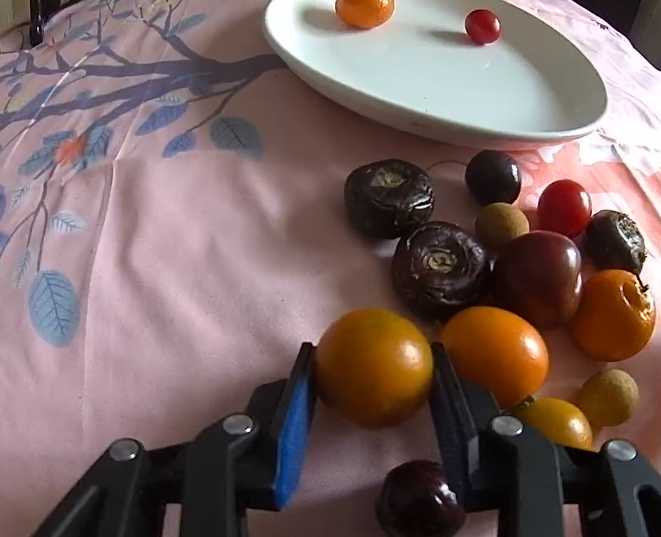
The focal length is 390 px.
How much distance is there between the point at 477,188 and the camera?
0.17 metres

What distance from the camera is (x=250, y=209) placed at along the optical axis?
173mm

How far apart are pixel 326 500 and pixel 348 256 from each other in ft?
0.32

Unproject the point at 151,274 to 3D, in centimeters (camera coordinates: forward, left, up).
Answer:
(15.3, 7.7, -0.3)

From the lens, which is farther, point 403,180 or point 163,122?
point 163,122

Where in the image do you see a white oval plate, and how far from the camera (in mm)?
[529,106], 226 mm

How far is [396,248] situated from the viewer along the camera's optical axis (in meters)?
0.15

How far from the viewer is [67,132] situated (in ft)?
0.66

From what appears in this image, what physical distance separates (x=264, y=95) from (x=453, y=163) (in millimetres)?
120

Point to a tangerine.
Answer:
(365, 5)

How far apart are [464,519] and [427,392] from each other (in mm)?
41

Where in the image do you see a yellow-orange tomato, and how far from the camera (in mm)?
(374, 367), 99 mm

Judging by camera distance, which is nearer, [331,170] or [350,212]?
[350,212]

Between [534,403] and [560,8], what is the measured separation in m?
0.54

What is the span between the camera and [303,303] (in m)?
0.15

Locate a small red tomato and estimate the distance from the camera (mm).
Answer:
[482, 26], 252 mm

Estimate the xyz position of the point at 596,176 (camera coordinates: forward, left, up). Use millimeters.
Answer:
(202, -171, 59)

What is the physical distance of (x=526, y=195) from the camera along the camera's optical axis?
188 millimetres

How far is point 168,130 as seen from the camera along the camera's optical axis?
20.0 cm

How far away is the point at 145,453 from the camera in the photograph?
2.84 inches

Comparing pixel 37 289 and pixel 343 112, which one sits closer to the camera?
pixel 37 289
